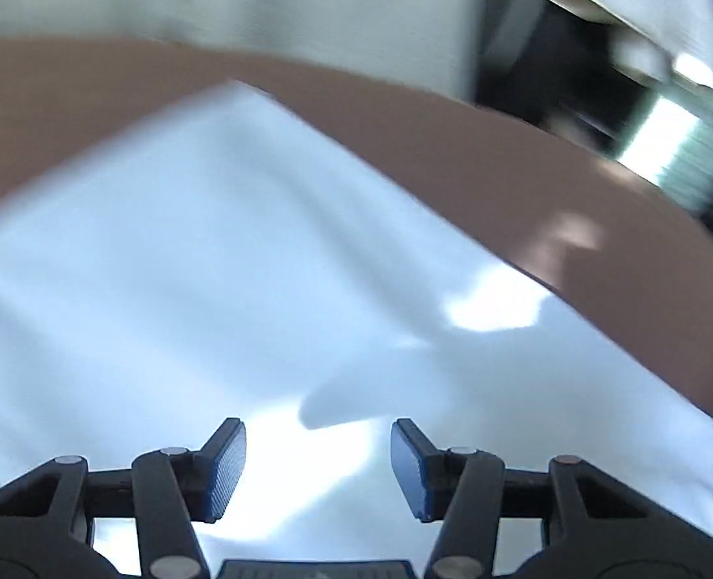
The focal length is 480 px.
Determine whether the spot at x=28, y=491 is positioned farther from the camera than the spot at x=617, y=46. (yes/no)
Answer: No
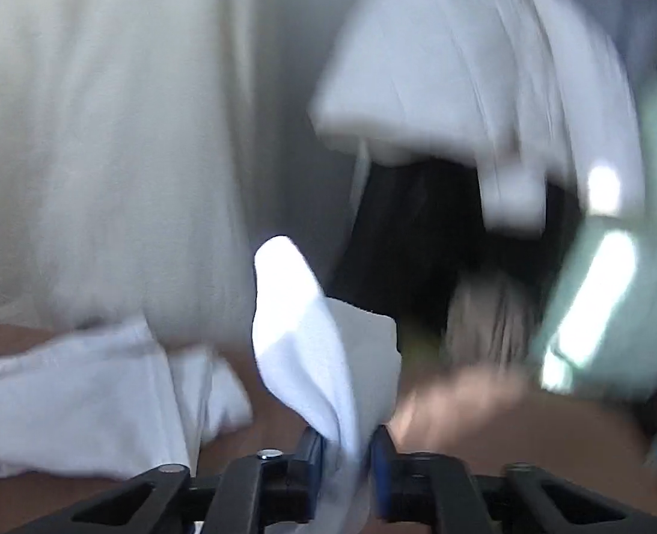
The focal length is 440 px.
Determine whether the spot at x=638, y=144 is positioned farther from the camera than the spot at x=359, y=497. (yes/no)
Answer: Yes
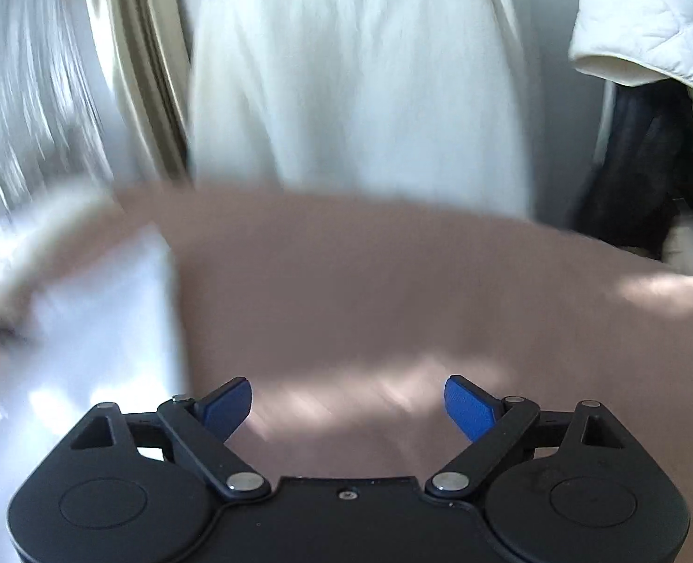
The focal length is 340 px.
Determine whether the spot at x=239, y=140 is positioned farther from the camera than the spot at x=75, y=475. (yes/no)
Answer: Yes
